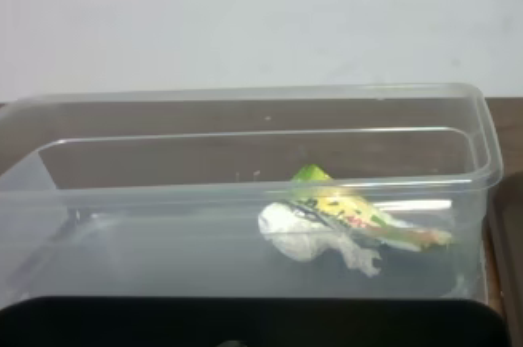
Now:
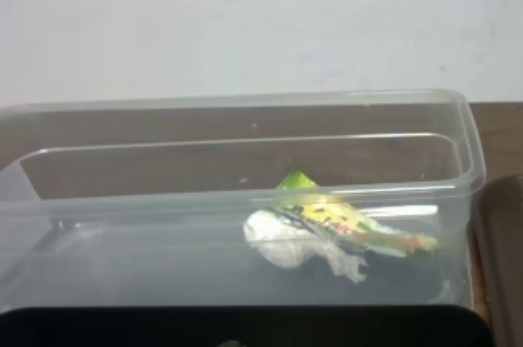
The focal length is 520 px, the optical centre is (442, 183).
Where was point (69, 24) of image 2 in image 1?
[85, 17]
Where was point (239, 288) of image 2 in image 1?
[254, 280]
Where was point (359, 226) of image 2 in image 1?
[373, 220]
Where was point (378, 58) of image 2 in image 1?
[392, 52]
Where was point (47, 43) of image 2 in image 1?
[63, 36]
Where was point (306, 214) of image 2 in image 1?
[321, 207]
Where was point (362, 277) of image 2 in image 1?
[376, 271]
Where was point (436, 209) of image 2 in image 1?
[450, 203]
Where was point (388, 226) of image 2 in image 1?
[401, 220]
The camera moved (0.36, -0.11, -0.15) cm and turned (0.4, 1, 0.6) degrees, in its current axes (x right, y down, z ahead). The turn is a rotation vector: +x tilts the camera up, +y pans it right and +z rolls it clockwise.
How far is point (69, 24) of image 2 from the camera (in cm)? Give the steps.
Match in image 1: (85, 17)
Lens distortion: too large to triangulate
Estimated depth ≈ 54.0 cm
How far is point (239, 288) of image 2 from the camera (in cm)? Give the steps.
Match in image 1: (254, 280)
Lens distortion: small
Without the rotation = (254, 280) rotated by (-0.4, -1, -0.6) degrees = (244, 286)
Shift in x = 244 - 239 = 5 px, too small to triangulate
Estimated depth ≈ 29.9 cm
